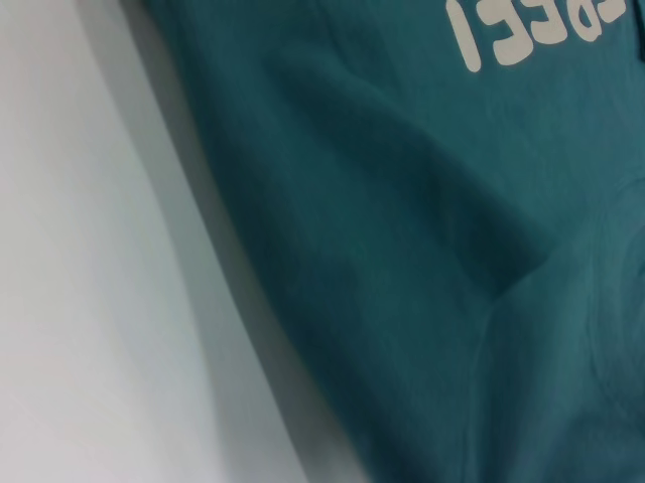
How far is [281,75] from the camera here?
0.664 feet

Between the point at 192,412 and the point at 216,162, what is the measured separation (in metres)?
0.077

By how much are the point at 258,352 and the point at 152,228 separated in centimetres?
5.0

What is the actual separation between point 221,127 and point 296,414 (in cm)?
9.4

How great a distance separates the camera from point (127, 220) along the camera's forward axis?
17.9cm

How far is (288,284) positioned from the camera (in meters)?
0.197

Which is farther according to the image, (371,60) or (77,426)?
(371,60)

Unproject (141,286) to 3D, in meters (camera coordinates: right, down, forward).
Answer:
(-0.050, 0.012, 0.177)

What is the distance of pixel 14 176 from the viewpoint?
0.539 ft

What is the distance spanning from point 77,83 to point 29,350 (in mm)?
77

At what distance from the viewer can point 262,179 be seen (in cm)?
19.4

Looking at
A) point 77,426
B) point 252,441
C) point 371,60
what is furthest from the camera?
point 371,60

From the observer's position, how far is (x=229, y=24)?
19.6cm

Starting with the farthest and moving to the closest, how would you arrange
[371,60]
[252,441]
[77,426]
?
[371,60] > [252,441] > [77,426]

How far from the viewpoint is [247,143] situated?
0.635ft

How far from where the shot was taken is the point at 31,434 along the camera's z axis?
15.3 centimetres

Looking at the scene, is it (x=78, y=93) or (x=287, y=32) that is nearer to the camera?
(x=78, y=93)

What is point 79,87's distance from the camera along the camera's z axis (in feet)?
0.588

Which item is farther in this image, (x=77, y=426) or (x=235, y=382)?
(x=235, y=382)

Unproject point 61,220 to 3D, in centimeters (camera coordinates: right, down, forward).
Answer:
(-6.9, -0.7, 16.9)

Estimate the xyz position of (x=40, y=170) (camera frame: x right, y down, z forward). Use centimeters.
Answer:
(-7.5, -2.0, 16.8)

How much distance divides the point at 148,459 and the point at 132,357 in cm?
2.8

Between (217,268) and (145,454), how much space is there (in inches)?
2.24
